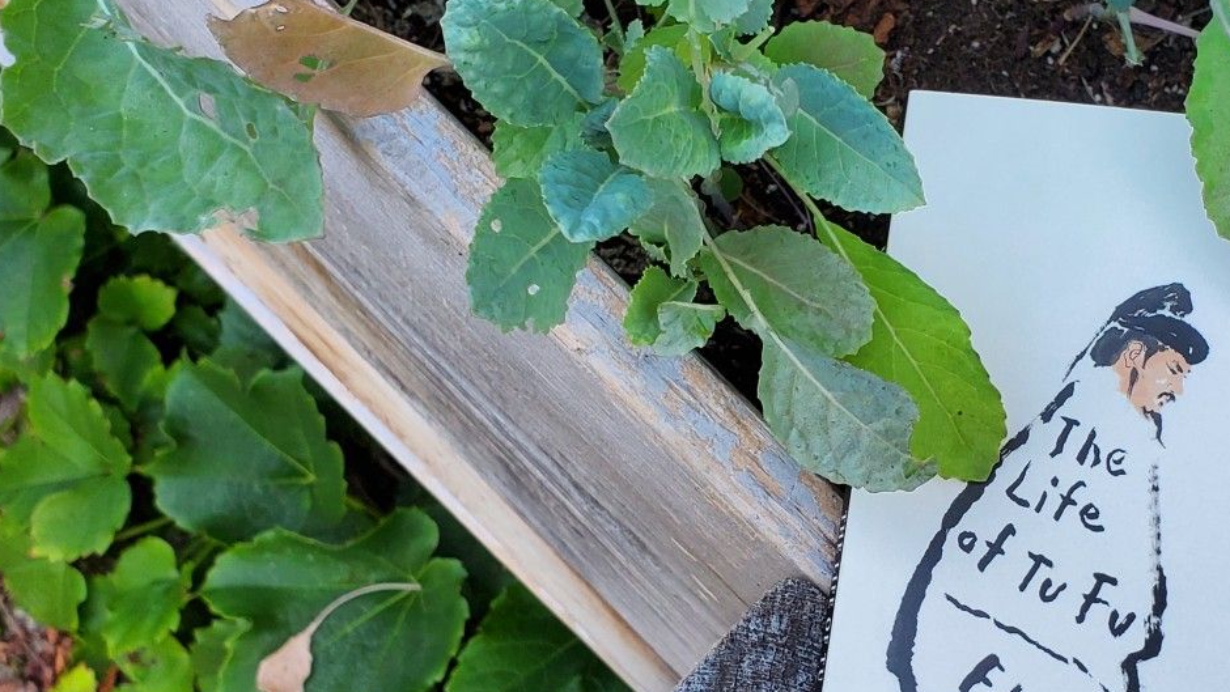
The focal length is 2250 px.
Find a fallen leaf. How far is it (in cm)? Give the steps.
Position in the image: (323, 54)
Edge pixels: (211, 22), (420, 83)
Apparent size = sqrt((420 - 211)^2 + (83 - 22)^2) = 218 px
Actual size: about 4.3 cm
Distance = focal length * actual size / apparent size = 2250 * 4.3 / 218 = 44.4 cm
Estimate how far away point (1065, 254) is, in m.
0.512
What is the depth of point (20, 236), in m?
0.833
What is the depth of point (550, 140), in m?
0.441
